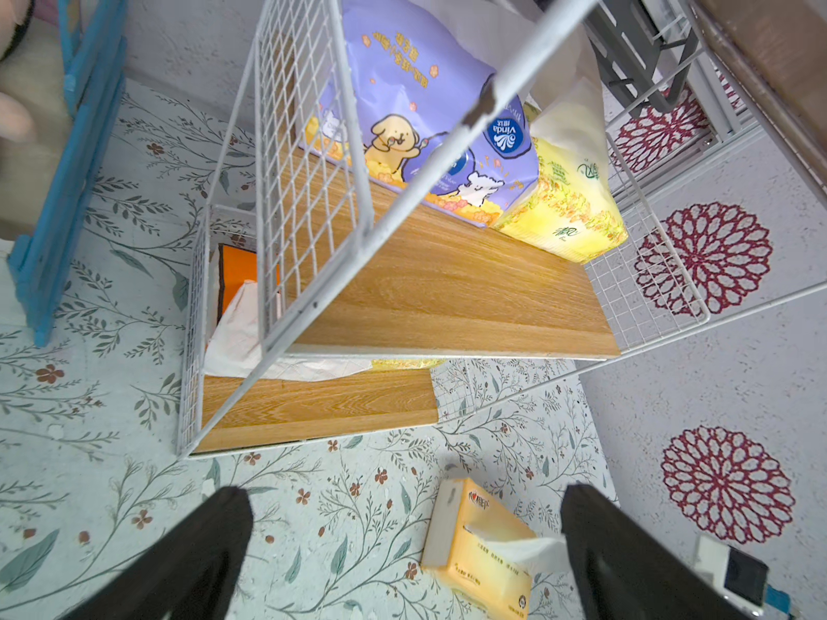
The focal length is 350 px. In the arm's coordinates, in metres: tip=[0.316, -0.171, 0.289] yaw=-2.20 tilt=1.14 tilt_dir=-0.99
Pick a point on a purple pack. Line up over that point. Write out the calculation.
Purple pack: at (420, 80)
Where the gripper would land: (210, 523)
Gap right in the picture ≈ -0.009 m (measured parallel to the ground, though from here the point appears right of the landing spot)
Gap up in the picture ≈ 0.162 m
Picture right, in the arm's axes = (cos(yaw), sin(yaw)) = (cos(-2.20), sin(-2.20)) = (-0.589, -0.808)
Picture up, in the arm's axes = (-sin(yaw), cos(yaw)) = (0.808, -0.589)
Move = gap right · picture right + gap up · picture up = -0.009 · (-0.589, -0.808) + 0.162 · (0.808, -0.589) = (0.136, -0.088) m
New position = tip + move = (0.316, -0.171) + (0.136, -0.088) = (0.452, -0.259) m
Distance to move = √(0.136² + (-0.088)²) = 0.162 m
Already lined up (within 0.02 m)? 0.162 ≥ 0.02, so no
